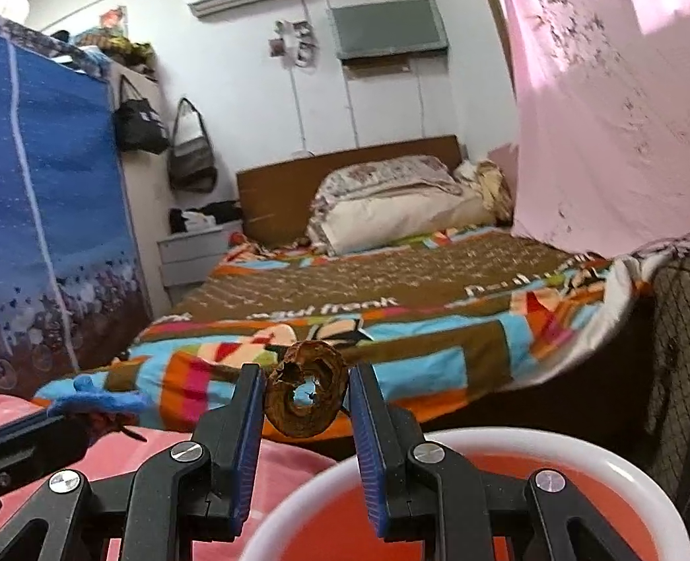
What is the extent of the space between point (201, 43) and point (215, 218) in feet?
4.202

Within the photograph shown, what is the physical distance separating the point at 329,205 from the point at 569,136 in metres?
1.216

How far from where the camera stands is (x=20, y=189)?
38.86 inches

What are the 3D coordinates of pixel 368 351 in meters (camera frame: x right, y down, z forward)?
(0.038, 0.110, 0.624)

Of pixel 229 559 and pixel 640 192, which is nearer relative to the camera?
pixel 229 559

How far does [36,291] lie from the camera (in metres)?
1.022

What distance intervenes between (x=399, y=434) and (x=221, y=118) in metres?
2.736

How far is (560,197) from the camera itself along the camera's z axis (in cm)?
133.3

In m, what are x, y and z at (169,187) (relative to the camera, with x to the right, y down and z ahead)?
(-1.121, -0.597, 2.396)

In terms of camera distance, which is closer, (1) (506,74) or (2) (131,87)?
(1) (506,74)

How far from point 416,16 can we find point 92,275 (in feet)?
7.940

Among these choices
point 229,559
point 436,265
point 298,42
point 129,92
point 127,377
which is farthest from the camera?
point 298,42

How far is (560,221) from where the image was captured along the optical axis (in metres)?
1.329

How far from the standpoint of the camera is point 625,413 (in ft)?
1.863

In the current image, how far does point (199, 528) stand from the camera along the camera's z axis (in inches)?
2.50

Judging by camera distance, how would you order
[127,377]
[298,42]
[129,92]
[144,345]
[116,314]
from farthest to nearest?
[298,42] → [129,92] → [116,314] → [144,345] → [127,377]

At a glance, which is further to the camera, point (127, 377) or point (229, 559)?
point (127, 377)

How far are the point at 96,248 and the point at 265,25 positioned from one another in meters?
1.893

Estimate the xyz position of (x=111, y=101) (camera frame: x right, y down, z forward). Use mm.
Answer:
(-1171, -921, 1683)

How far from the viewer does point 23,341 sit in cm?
93.3

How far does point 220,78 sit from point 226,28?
392 mm

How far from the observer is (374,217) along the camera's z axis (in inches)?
76.16

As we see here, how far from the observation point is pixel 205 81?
2396 millimetres
